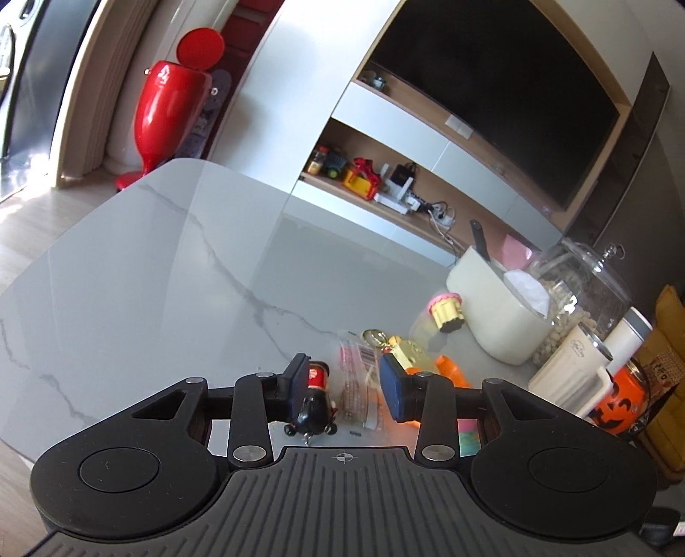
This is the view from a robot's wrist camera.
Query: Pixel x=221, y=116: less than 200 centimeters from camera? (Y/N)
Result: Y
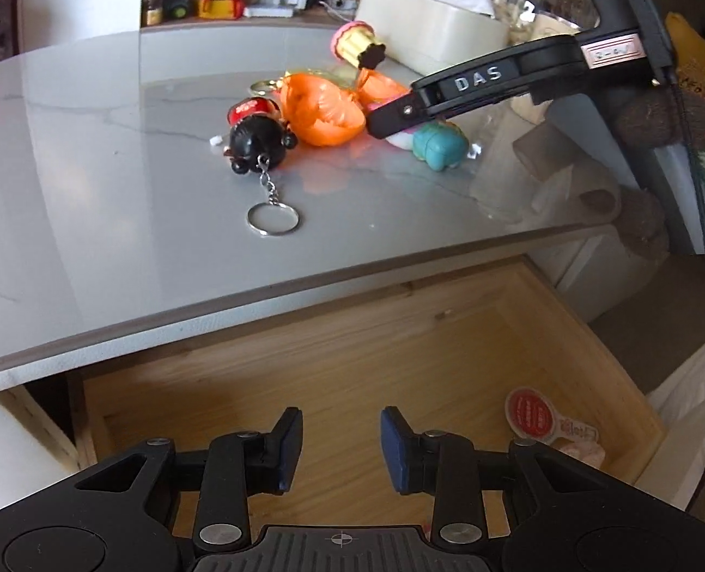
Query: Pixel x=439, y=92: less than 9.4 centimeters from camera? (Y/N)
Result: N
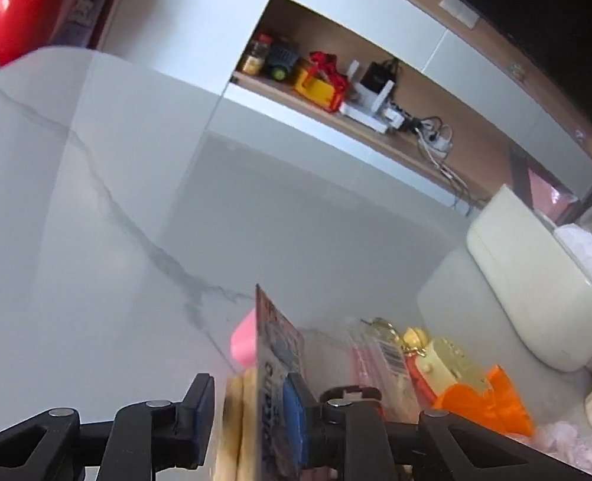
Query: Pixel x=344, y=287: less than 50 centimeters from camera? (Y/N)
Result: Y
